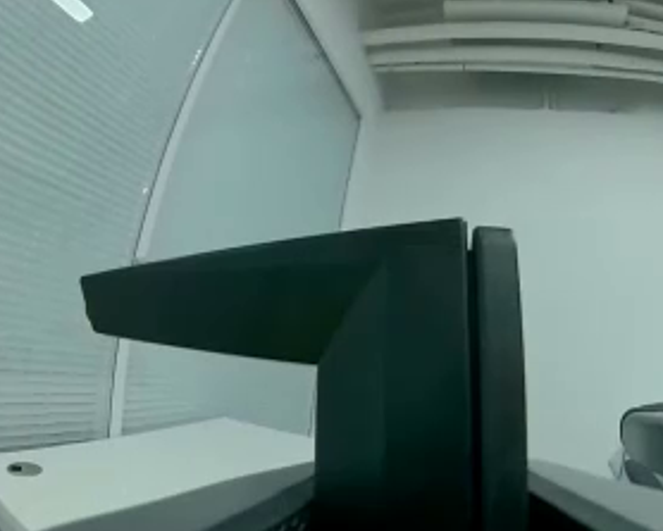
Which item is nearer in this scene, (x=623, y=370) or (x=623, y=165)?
(x=623, y=370)

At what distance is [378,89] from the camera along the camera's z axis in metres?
2.288

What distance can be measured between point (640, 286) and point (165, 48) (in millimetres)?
2242

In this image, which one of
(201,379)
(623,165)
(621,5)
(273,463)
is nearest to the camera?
(273,463)

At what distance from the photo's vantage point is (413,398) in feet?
0.245

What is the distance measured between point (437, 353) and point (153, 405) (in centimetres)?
109.6

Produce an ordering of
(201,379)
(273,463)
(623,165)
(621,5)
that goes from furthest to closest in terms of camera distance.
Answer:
(623,165) > (621,5) > (201,379) > (273,463)

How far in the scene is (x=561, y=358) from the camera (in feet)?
4.987

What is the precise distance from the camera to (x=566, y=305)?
62.23 inches

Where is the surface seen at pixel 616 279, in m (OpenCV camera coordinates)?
(1.479, 0.057, 1.502)

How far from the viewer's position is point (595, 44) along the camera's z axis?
155.7 centimetres

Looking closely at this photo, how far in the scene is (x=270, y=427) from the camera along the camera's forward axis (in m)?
1.463

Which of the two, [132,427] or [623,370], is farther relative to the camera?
[623,370]

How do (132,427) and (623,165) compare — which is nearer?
(132,427)

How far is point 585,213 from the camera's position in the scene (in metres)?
1.671

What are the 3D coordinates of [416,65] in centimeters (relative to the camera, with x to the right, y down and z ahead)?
(47.4, -126.1, 205.8)

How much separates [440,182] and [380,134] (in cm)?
57.6

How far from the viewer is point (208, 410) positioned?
115.2cm

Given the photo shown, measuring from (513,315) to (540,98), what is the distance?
257.3cm

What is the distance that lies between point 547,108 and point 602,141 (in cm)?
42.4

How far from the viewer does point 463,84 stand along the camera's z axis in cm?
225.4

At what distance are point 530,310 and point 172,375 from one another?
1619mm

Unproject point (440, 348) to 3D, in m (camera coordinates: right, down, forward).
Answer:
(0.024, 0.019, 0.075)
